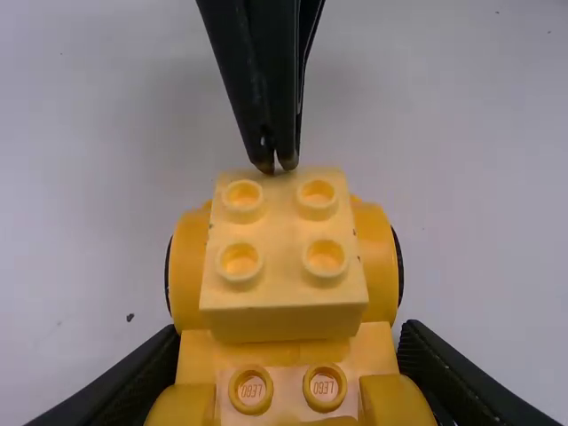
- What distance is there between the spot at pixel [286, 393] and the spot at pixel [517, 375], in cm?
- Somewhere around 7.1 cm.
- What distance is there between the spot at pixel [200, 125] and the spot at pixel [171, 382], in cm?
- Somewhere around 11.7 cm.
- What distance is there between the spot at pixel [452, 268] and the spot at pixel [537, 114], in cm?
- Somewhere around 9.8 cm.
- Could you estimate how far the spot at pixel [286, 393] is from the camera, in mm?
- The depth is 74 mm.
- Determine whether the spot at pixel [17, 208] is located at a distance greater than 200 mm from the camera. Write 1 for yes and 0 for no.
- 0
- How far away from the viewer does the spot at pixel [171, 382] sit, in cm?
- Close to 6.3 cm.
